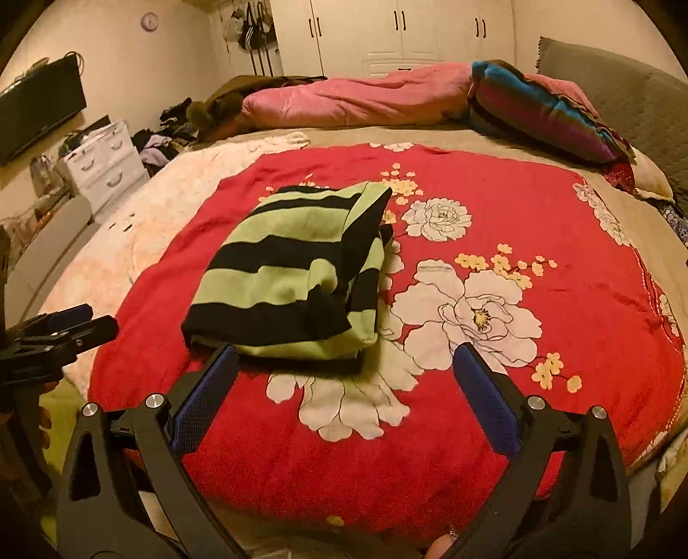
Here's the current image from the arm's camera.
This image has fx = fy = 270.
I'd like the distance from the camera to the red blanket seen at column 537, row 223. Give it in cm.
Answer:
34.6 cm or so.
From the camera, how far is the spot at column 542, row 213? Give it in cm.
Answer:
Depth: 36.0 cm.
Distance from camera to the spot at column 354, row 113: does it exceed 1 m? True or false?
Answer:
false
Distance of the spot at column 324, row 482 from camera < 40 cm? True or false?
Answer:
true
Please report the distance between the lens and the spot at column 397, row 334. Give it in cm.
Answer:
Roughly 24.9 cm from the viewpoint.
